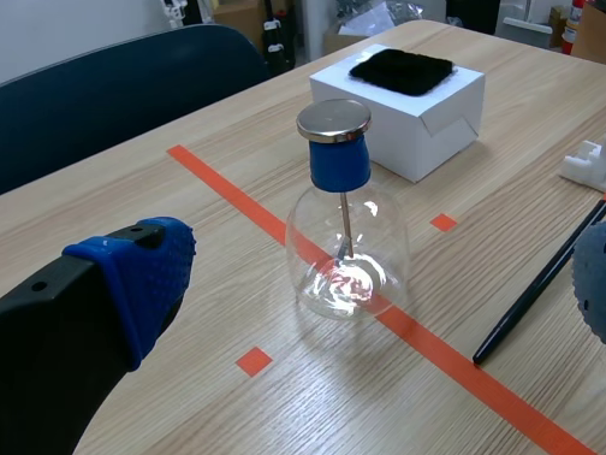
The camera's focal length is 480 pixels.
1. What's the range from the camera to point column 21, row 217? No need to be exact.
521 mm.
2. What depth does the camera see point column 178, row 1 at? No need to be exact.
1772 mm.
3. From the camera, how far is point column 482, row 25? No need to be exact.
2315 mm.
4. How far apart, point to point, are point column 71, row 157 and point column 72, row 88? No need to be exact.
94 mm.
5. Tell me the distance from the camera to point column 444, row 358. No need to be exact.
330 mm.
